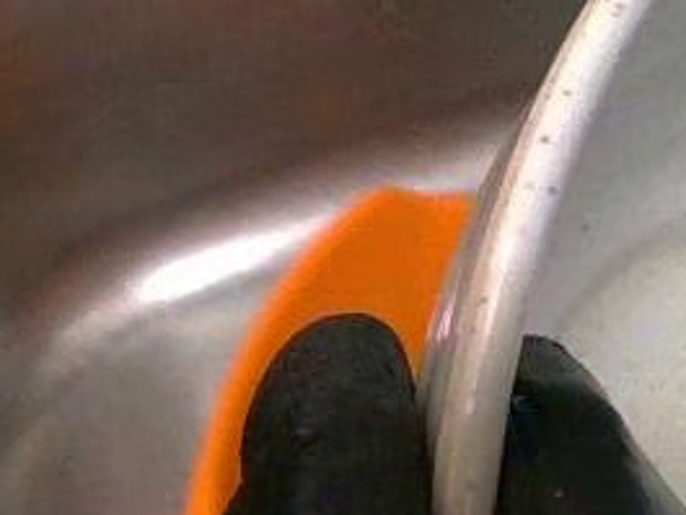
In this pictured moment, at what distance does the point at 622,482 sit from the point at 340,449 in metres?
0.018

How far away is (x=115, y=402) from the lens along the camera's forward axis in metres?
0.296

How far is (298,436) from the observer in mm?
70

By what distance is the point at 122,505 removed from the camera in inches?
10.98

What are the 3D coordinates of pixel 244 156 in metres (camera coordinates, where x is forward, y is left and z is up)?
(0.311, 0.029, 0.030)

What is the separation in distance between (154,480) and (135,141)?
0.095 m

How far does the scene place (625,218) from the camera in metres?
0.125

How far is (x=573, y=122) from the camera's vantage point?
0.068m

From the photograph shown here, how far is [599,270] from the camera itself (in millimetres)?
125

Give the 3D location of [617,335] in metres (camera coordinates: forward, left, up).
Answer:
(0.129, -0.034, -0.010)

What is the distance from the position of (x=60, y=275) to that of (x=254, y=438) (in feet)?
0.771

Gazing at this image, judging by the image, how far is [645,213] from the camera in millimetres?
126

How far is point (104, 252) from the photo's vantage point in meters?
0.304

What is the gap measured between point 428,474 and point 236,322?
0.786 feet

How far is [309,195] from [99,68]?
73 mm

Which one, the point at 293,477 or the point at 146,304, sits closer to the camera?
the point at 293,477

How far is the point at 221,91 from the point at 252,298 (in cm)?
6.1

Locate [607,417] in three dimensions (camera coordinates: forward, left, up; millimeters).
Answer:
(71, -18, -11)

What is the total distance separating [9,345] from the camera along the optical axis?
291 millimetres
